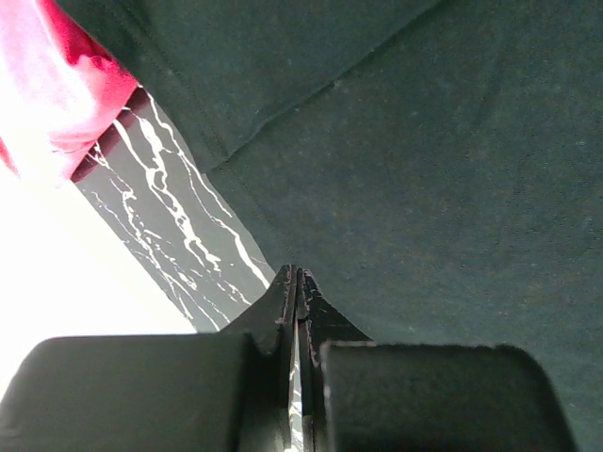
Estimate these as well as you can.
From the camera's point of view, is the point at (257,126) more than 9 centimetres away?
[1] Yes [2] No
[1] Yes
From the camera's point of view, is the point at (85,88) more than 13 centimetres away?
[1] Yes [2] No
[1] Yes
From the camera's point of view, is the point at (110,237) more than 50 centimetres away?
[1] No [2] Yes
[1] No
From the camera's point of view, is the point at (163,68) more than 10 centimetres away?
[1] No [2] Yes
[2] Yes
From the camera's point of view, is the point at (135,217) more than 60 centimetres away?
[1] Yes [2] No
[2] No
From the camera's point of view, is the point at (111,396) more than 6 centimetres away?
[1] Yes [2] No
[2] No
